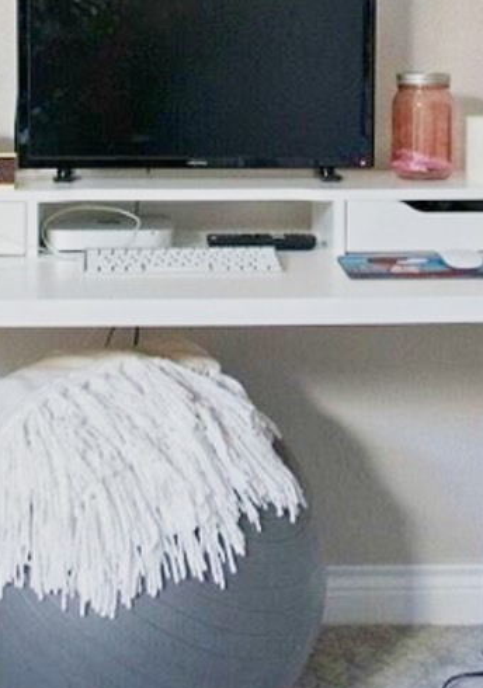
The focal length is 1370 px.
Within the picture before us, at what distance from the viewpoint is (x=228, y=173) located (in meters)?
2.42

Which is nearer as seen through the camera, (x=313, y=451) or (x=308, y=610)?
(x=308, y=610)

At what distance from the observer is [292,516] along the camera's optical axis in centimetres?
197

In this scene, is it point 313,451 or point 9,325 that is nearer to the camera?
point 9,325

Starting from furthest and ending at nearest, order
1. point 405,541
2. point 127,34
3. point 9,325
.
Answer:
point 405,541 → point 127,34 → point 9,325

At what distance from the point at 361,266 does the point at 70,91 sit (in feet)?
1.88

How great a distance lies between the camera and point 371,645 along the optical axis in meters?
2.49

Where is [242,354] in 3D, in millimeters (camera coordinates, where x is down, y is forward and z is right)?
(18, 2508, 1)

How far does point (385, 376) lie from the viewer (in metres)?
2.54

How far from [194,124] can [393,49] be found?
1.39 ft

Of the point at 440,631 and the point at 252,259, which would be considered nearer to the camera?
the point at 252,259

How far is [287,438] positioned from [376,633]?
38cm

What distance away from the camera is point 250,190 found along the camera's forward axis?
2.13 metres

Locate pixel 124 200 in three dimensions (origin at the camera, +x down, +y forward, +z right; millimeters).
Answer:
(-231, 2195, -189)

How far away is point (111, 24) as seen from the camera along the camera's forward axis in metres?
2.19

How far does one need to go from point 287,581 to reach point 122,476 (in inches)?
10.9

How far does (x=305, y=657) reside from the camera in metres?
2.00

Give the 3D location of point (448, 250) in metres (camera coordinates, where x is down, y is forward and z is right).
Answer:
(-0.14, 2.12, 0.32)

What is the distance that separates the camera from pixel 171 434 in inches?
74.9

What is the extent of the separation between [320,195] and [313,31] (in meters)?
0.30

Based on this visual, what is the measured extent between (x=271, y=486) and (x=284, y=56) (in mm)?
723

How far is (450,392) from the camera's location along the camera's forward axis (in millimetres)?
2545

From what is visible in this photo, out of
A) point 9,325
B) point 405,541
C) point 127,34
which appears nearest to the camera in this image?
point 9,325
